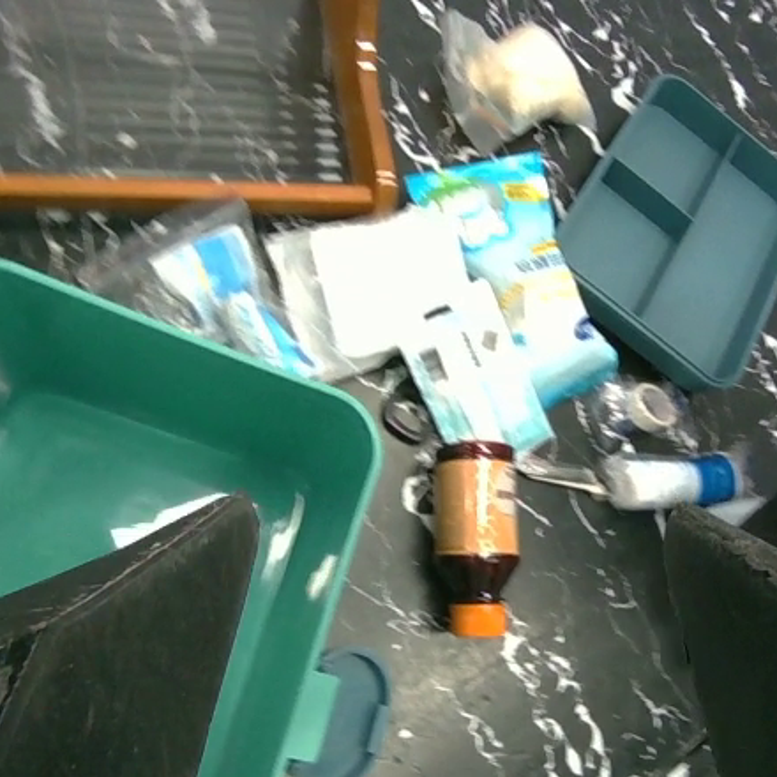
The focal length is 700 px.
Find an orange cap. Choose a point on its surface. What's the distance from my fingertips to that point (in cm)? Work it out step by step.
Where the fingertips would meet: pixel (455, 516), depth: about 14.9 cm
Orange cap: pixel (470, 618), depth: about 34.4 cm
Ahead = object depth - fingertip depth = 34.4 - 14.9 = 19.5 cm
Right of the fingertips: about 0.5 cm
Down from the fingertips: about 7.5 cm
Straight-line distance = sqrt(ahead^2 + right^2 + down^2) = sqrt(19.5^2 + 0.5^2 + 7.5^2) = 20.9 cm
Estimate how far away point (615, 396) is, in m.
0.433
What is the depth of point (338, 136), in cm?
41.9
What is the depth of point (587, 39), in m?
0.528
